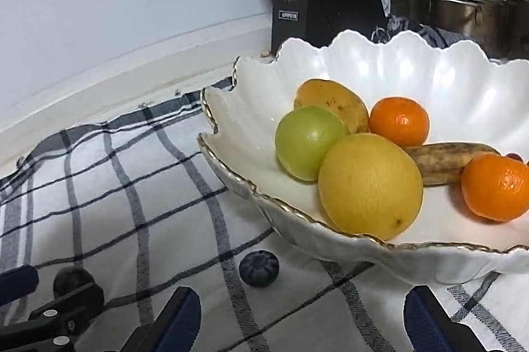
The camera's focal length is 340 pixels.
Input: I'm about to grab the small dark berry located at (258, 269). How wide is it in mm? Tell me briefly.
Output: About 22 millimetres.
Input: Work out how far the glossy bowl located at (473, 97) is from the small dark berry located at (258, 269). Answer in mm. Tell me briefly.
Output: 251 millimetres
